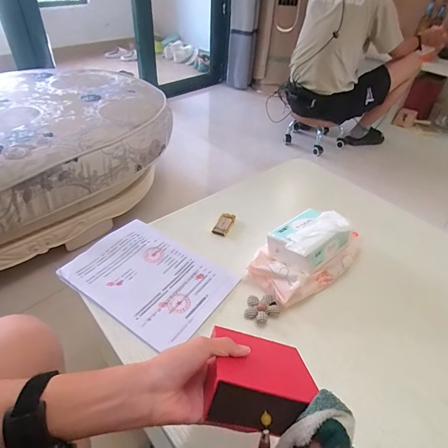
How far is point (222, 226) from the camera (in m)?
0.766
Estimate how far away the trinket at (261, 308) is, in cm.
59.6
